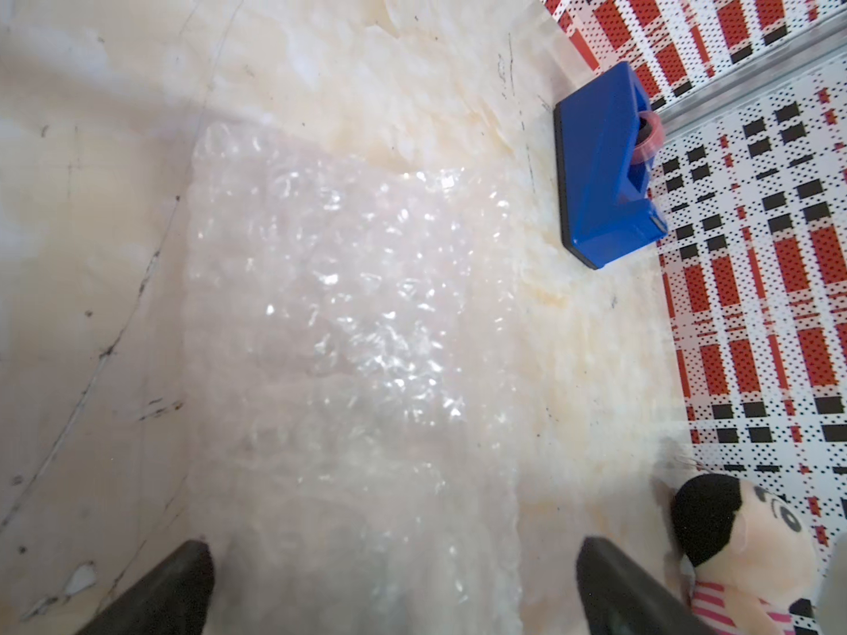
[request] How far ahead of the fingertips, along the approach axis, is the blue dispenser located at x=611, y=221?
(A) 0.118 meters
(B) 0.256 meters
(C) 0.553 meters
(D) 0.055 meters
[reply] B
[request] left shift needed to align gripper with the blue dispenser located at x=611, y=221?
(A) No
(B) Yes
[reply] A
